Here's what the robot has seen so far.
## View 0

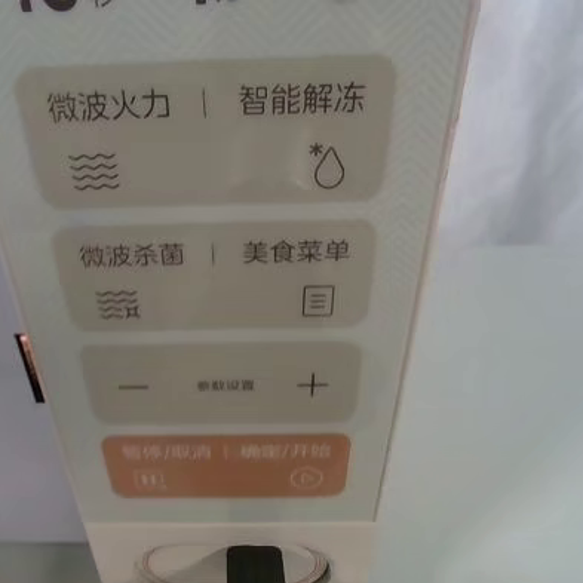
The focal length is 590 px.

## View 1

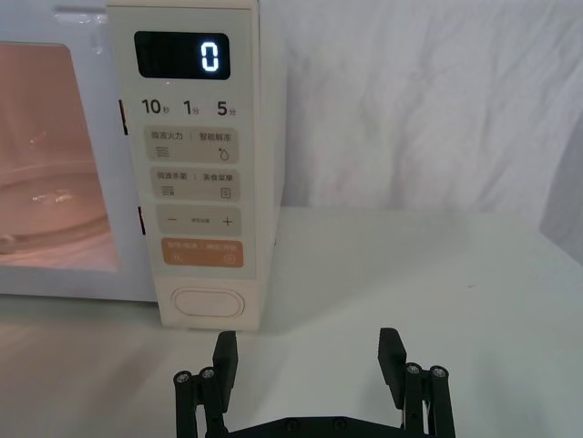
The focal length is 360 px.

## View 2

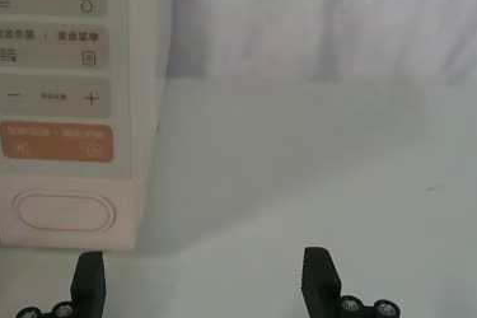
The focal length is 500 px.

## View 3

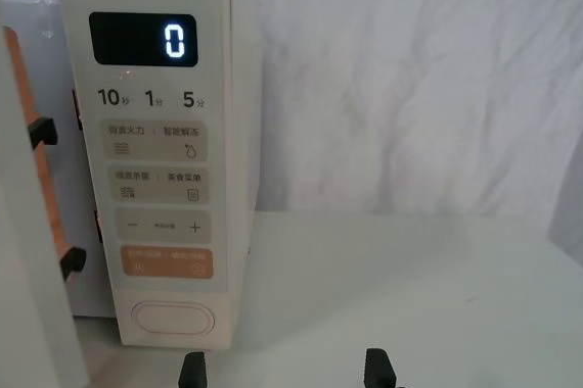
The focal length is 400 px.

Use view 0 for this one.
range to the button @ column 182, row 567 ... 0.172 metres
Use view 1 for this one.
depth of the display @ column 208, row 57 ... 0.200 metres
